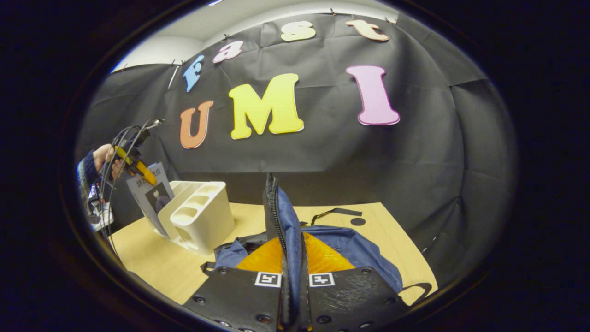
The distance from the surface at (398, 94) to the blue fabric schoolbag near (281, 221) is 24.4 inches.
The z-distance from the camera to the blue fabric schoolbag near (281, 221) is 5.2 inches.
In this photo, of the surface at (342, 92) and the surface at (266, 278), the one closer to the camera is the surface at (266, 278).
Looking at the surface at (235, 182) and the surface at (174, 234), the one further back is the surface at (235, 182).
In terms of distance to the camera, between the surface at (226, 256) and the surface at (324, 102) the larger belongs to the surface at (324, 102).
